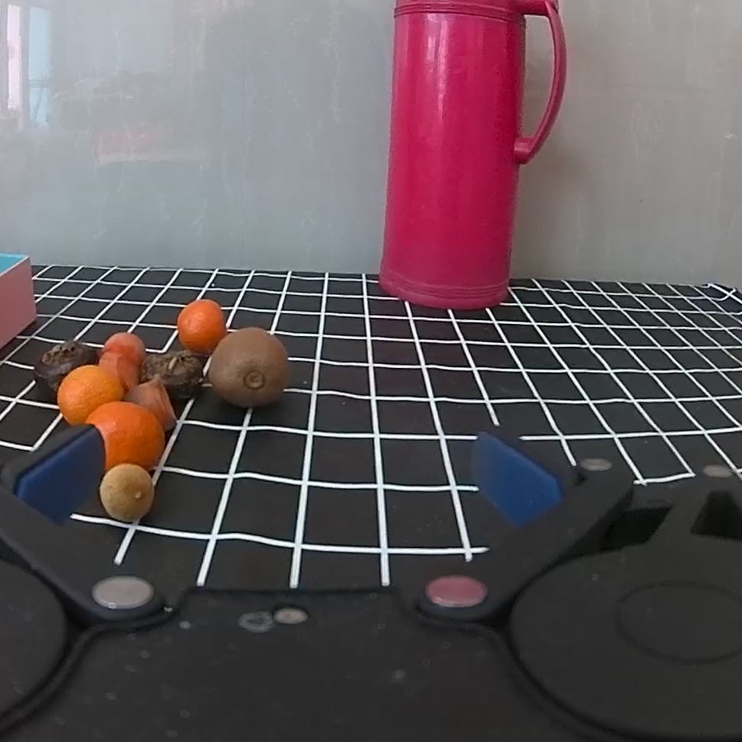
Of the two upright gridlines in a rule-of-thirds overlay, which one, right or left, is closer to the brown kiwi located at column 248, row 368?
left

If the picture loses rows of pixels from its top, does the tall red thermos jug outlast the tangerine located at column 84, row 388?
no

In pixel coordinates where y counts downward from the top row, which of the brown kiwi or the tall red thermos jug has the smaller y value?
the tall red thermos jug

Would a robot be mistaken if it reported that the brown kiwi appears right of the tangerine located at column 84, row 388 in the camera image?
no

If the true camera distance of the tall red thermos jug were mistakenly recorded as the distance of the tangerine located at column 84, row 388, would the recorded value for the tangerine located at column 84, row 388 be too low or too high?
too high

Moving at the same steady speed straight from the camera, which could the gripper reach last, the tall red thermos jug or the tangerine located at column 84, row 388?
the tall red thermos jug

